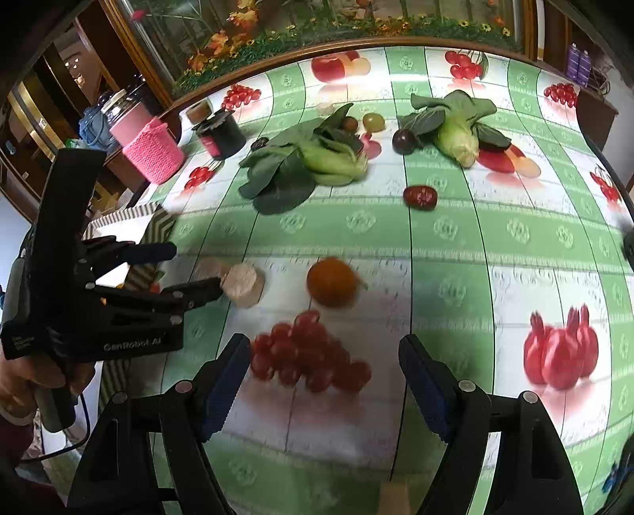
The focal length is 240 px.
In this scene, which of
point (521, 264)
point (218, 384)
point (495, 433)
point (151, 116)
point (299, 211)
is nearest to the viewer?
point (218, 384)

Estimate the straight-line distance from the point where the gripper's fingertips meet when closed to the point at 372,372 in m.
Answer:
0.038

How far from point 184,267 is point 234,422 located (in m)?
0.154

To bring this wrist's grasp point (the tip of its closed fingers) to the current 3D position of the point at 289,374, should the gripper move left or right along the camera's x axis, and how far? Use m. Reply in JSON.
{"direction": "left", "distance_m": 0.023}

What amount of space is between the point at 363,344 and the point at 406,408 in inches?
1.91

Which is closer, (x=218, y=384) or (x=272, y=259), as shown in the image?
(x=218, y=384)

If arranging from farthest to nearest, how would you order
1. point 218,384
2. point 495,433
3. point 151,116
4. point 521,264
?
point 151,116, point 521,264, point 495,433, point 218,384

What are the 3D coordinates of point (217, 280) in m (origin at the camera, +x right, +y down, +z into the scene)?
(-0.079, 0.006, 0.168)

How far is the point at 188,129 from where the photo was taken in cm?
39.5

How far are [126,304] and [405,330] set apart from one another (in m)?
0.170

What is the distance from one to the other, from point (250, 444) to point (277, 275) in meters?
0.127

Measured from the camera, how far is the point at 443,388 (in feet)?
0.231

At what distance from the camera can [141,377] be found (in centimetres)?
17.2

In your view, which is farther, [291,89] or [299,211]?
[291,89]

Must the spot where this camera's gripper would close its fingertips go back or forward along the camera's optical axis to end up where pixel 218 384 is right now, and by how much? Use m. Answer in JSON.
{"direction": "back", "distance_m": 0.054}

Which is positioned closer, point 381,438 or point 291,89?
point 381,438

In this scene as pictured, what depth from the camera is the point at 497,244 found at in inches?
5.95

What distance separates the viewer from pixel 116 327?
0.281ft

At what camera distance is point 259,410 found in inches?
5.53

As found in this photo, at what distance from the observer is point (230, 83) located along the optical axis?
0.800 metres

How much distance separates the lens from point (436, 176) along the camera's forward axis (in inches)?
7.63

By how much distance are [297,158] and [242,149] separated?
0.534 ft

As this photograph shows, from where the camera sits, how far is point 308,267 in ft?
0.593

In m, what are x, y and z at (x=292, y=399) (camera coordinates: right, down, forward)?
(-0.020, 0.081, 0.140)

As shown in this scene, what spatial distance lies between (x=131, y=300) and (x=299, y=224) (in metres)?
0.142

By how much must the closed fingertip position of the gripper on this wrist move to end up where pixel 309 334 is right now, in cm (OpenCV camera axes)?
(-1.0, 0.4, 2.7)

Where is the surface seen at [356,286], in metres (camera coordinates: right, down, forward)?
(0.020, 0.008, 0.149)
